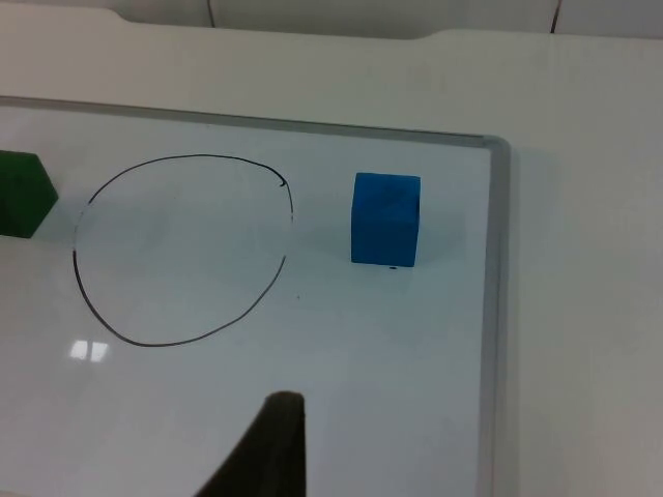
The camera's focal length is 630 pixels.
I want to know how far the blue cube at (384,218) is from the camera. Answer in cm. Around 44.4 centimetres.
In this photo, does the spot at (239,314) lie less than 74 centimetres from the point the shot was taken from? yep
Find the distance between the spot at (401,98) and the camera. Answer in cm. 62.8 centimetres.
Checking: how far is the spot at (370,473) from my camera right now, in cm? I'd estimate 37.7 centimetres.
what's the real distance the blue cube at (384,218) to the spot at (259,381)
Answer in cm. Straight line: 14.2 centimetres.
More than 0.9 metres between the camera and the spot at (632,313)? nope
